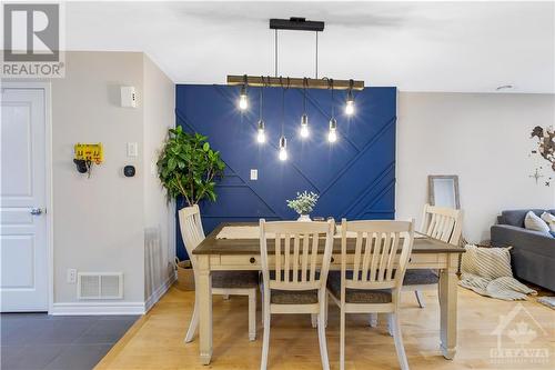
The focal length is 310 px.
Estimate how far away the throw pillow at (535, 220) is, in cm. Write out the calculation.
Opposite edges: (523, 223), (549, 229)
True size ~ 30.8 cm
Apparent size = sqrt((549 - 523)**2 + (229 - 223)**2) = 27 px
Depth = focal length * true size / apparent size = 310 * 30.8 / 27 = 353.6 cm
